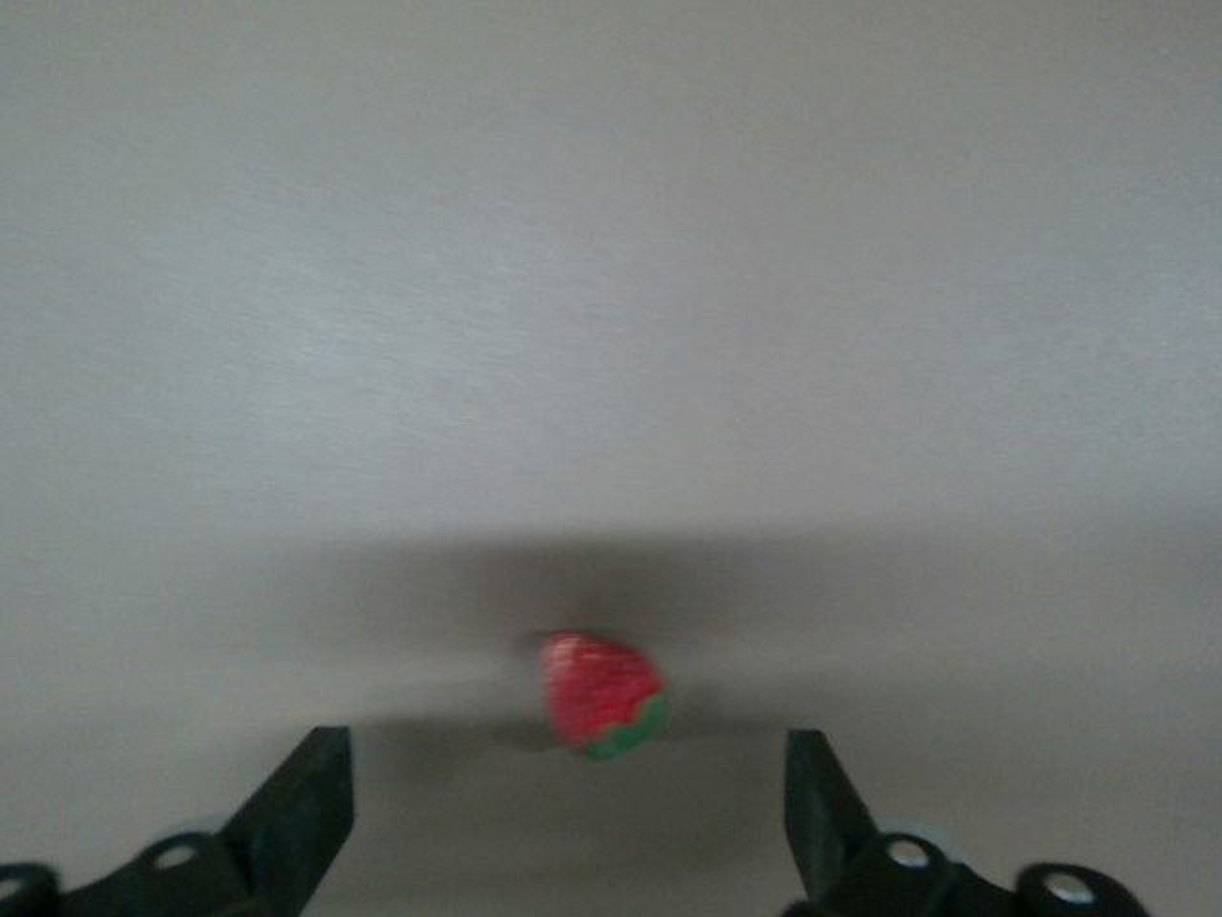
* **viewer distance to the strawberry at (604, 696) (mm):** 195
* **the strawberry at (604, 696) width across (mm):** 32
